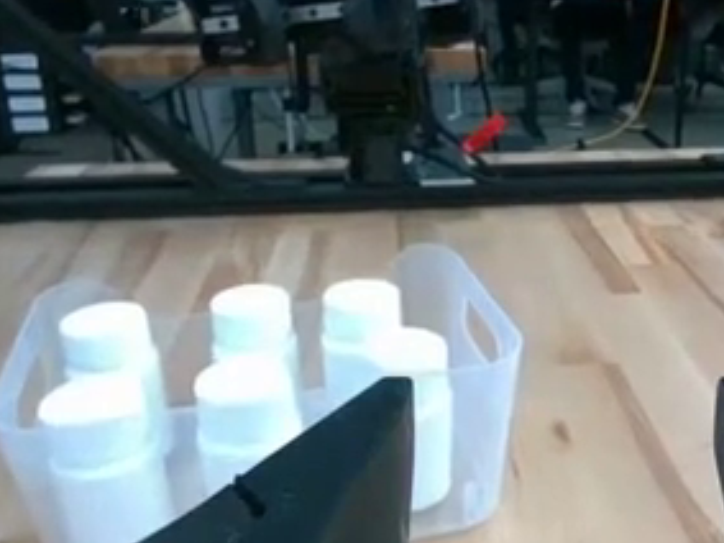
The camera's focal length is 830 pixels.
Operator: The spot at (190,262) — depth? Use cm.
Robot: 66.4 cm.
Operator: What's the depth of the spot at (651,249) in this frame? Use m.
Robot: 0.640 m.
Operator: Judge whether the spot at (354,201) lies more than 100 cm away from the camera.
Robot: No.
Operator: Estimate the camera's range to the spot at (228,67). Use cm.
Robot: 61.0 cm.
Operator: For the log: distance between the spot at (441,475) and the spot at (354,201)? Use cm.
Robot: 46.0 cm.
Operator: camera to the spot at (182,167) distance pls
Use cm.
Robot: 75.0 cm.
